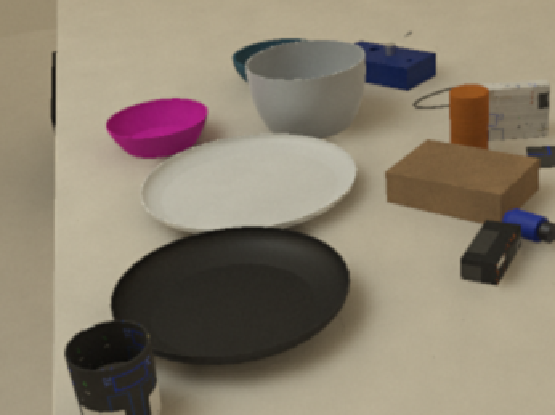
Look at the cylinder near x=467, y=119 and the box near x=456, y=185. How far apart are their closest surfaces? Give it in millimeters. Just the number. 20
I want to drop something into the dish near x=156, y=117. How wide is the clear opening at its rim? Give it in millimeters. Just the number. 126
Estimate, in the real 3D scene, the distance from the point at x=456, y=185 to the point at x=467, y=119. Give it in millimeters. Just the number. 117
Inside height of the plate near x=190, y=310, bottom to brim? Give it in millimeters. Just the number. 24
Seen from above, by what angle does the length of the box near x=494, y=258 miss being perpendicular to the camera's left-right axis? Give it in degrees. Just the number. 31
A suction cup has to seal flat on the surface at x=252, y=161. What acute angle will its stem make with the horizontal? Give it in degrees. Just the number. 90
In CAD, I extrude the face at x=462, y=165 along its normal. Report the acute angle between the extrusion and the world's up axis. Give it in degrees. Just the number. 0
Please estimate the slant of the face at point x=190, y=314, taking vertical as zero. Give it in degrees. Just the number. 90
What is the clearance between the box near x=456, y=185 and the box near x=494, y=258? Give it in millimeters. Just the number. 27
